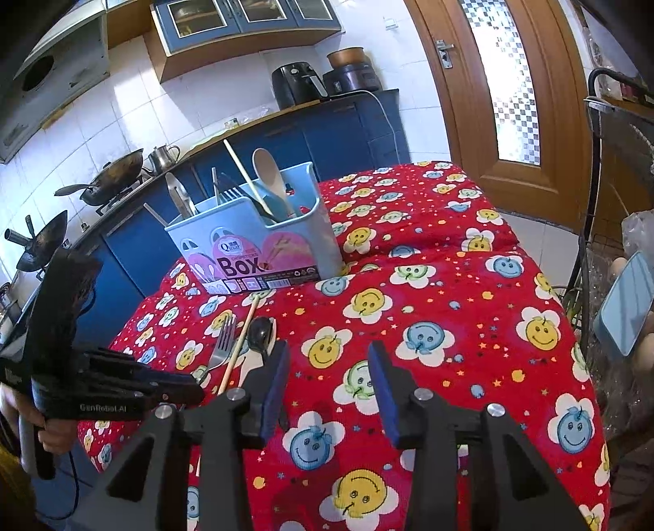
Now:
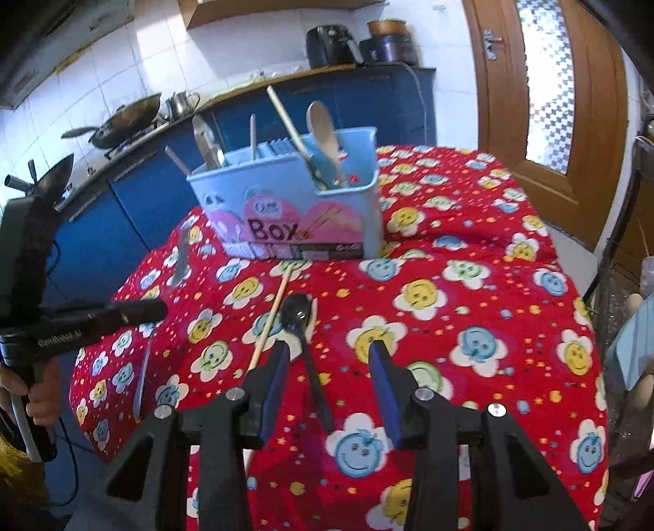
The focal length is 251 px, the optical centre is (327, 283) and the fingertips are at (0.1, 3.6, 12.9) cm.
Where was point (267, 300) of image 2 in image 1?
[238, 327]
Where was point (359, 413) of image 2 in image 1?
[310, 411]
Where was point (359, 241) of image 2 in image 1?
[312, 264]
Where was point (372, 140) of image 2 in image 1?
[308, 173]
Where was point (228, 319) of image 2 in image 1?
[208, 346]
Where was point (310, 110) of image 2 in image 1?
[254, 157]
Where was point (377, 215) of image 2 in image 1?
[328, 239]
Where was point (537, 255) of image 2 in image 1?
[493, 245]
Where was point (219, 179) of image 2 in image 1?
[189, 226]
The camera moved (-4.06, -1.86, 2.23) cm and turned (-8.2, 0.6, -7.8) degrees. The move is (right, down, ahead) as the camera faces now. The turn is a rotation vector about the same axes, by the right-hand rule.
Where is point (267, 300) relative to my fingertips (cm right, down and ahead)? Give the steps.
In image 1: (238, 327)
Lens distortion: too large to triangulate
Depth: about 21.8 cm
Right of the camera: about -5.4 cm
Down from the camera: about 1.5 cm
Offset = (right, down, depth) - fingertips = (-5.4, 1.5, 21.8) - (0.1, 3.6, 12.9) = (-5.5, -2.1, 8.9) cm
Between the fingers? no
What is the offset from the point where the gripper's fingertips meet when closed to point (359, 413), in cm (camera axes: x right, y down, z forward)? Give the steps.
In image 1: (310, 411)
Lens distortion: too large to triangulate
Depth: about 13.3 cm
Right of the camera: about 1.8 cm
Down from the camera: about 7.6 cm
Offset = (right, down, depth) - fingertips = (1.8, 7.6, 13.3) - (0.1, 3.6, 12.9) = (1.7, 4.0, 0.4) cm
Between the fingers? no
